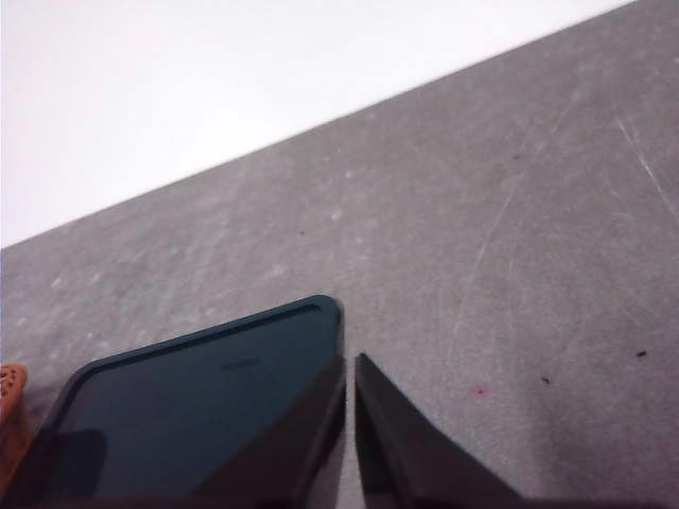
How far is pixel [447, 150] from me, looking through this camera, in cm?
52.6 centimetres
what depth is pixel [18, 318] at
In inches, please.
23.8 inches
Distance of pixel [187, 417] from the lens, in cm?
34.8 centimetres
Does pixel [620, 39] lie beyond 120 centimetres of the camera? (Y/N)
N
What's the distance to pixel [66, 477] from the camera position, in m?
0.347 metres
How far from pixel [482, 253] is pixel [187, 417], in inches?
9.9 inches
